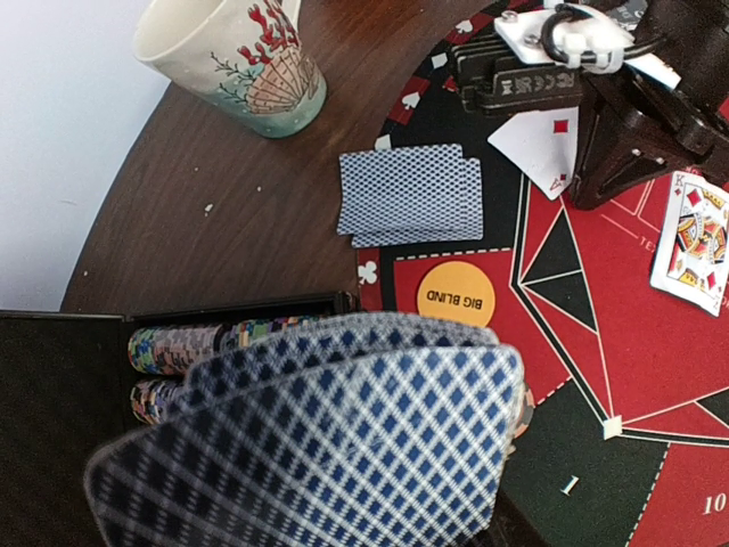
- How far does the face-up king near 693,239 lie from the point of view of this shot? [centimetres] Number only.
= 18.5
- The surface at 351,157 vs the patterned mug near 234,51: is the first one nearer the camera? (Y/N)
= N.
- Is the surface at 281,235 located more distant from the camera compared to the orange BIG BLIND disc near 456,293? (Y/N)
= Y.
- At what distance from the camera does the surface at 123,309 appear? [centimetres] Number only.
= 33.5
